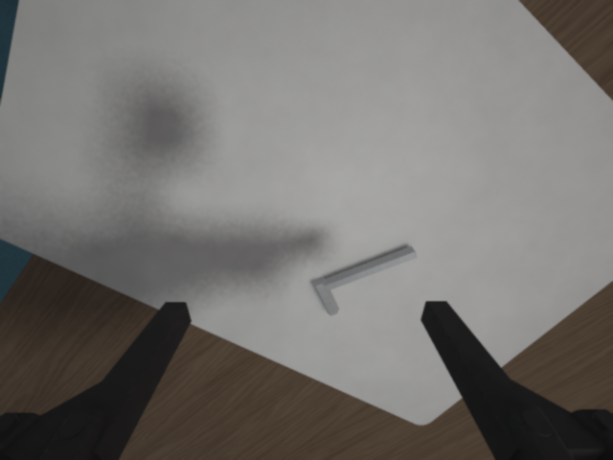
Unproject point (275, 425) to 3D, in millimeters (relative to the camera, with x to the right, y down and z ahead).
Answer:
(-31, 194, 249)

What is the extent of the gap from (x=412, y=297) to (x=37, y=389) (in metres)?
0.338

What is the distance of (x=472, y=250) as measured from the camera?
178 millimetres

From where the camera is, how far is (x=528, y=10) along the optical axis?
127 mm

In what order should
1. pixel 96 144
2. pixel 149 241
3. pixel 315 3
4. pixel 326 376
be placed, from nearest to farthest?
1. pixel 315 3
2. pixel 96 144
3. pixel 149 241
4. pixel 326 376

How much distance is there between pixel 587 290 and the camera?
0.192 meters

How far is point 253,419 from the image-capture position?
24.5cm

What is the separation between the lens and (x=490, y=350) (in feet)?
0.703

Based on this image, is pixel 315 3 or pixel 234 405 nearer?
pixel 315 3

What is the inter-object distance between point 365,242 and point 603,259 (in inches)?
6.95

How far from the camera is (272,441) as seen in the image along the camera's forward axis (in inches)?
10.18

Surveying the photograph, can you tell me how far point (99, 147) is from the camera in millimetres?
148

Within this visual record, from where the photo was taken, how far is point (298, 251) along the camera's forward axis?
0.577 feet

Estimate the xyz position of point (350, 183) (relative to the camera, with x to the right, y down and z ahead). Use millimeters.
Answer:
(28, -30, 158)

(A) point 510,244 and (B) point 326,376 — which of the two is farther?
(B) point 326,376

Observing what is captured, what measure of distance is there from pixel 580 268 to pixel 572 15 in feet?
0.538

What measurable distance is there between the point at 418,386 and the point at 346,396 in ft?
0.219
